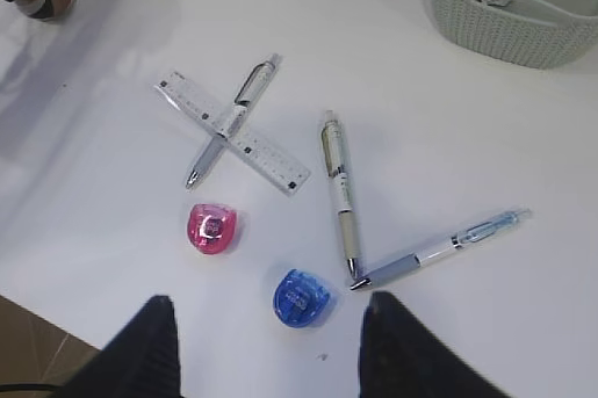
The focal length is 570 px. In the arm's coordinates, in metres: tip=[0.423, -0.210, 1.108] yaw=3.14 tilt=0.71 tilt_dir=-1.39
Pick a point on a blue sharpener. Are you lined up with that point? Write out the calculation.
Blue sharpener: at (303, 297)
Going straight down, the gripper lands at: (325, 337)
Error right in the picture ≈ -0.015 m
Error up in the picture ≈ 0.029 m
Picture right, in the arm's axes = (cos(yaw), sin(yaw)) = (cos(3.14), sin(3.14)) = (-1.000, 0.002)
Picture up, in the arm's axes = (-sin(yaw), cos(yaw)) = (-0.002, -1.000)
Move = error right × picture right + error up × picture up = -0.015 × (-1.000, 0.002) + 0.029 × (-0.002, -1.000) = (0.015, -0.029) m
New position = tip + move = (0.423, -0.210) + (0.015, -0.029) = (0.438, -0.239) m
Length of the move = √(0.015² + (-0.029)²) = 0.033 m
Lined up (within 0.02 m)? 0.033 ≥ 0.02, so no
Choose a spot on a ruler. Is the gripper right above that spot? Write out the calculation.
Ruler: at (269, 158)
Going straight down, the gripper lands at: (325, 337)
Error right in the picture ≈ -0.042 m
Error up in the picture ≈ 0.151 m
Picture right, in the arm's axes = (cos(yaw), sin(yaw)) = (cos(3.14), sin(3.14)) = (-1.000, 0.002)
Picture up, in the arm's axes = (-sin(yaw), cos(yaw)) = (-0.002, -1.000)
Move = error right × picture right + error up × picture up = -0.042 × (-1.000, 0.002) + 0.151 × (-0.002, -1.000) = (0.042, -0.151) m
New position = tip + move = (0.423, -0.210) + (0.042, -0.151) = (0.465, -0.361) m
Length of the move = √(0.042² + (-0.151)²) = 0.157 m
Lined up (within 0.02 m)? 0.157 ≥ 0.02, so no
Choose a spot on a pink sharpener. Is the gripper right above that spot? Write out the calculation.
Pink sharpener: at (213, 228)
Going straight down, the gripper lands at: (325, 337)
Error right in the picture ≈ -0.087 m
Error up in the picture ≈ 0.087 m
Picture right, in the arm's axes = (cos(yaw), sin(yaw)) = (cos(3.14), sin(3.14)) = (-1.000, 0.002)
Picture up, in the arm's axes = (-sin(yaw), cos(yaw)) = (-0.002, -1.000)
Move = error right × picture right + error up × picture up = -0.087 × (-1.000, 0.002) + 0.087 × (-0.002, -1.000) = (0.087, -0.087) m
New position = tip + move = (0.423, -0.210) + (0.087, -0.087) = (0.510, -0.297) m
Length of the move = √(0.087² + (-0.087)²) = 0.123 m
Lined up (within 0.02 m)? 0.123 ≥ 0.02, so no
